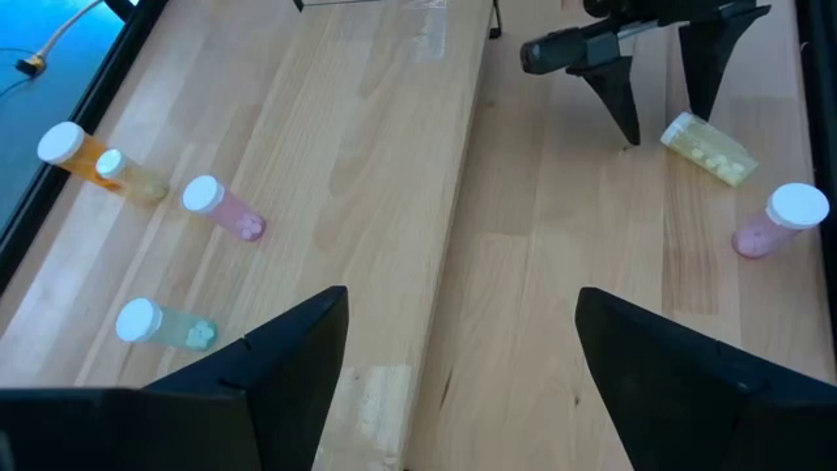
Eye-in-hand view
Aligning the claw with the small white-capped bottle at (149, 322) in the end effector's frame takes 17.7 centimeters to the left and 7.9 centimeters down.
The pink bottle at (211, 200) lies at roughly 28.3 centimeters from the camera.
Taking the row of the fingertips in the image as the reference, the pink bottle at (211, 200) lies above it.
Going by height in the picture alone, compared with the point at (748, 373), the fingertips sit higher.
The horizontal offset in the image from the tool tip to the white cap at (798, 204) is 20.3 centimeters to the right.
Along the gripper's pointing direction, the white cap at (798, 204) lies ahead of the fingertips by 13.4 centimeters.
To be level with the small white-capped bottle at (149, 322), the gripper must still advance 12.6 centimeters.
